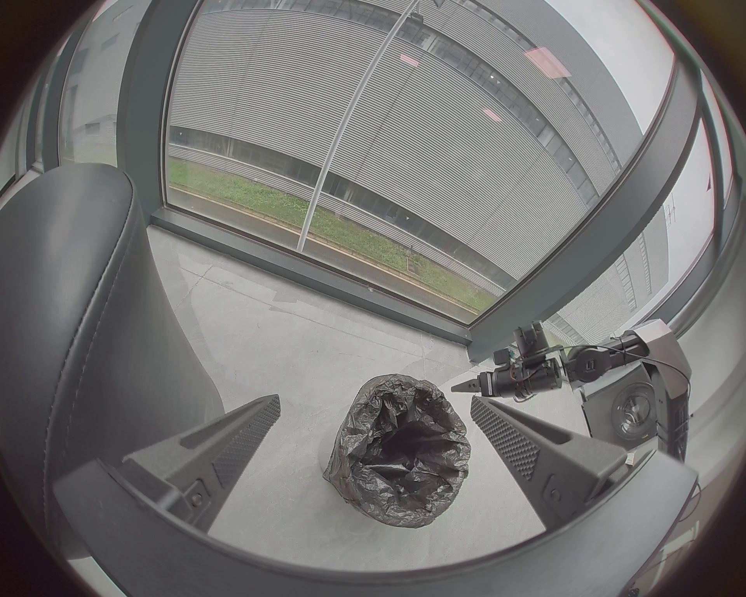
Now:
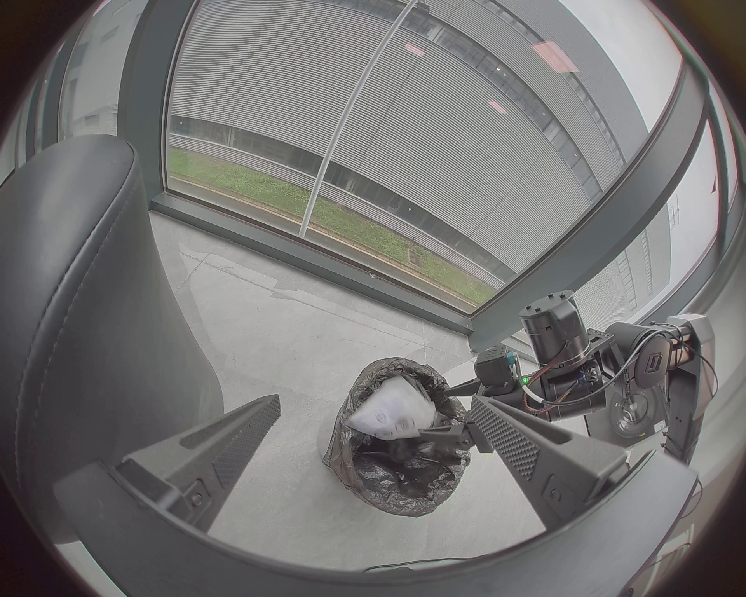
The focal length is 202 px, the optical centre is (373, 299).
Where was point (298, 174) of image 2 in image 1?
[297, 184]
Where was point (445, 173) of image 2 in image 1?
[442, 182]
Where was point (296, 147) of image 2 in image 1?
[292, 159]
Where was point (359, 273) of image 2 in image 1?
[358, 284]
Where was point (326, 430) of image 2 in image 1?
[327, 445]
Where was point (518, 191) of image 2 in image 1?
[516, 198]
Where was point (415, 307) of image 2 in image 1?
[415, 316]
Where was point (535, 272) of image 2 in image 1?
[534, 278]
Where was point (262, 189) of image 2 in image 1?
[260, 202]
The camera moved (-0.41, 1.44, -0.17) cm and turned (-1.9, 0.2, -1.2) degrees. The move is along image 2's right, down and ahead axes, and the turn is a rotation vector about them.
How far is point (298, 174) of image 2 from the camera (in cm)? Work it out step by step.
Match in image 1: (297, 184)
Lens distortion: too large to triangulate
Depth by eye ≈ 49.7 cm
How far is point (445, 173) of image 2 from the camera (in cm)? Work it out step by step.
Match in image 1: (442, 182)
Lens distortion: too large to triangulate
Depth by eye ≈ 47.3 cm
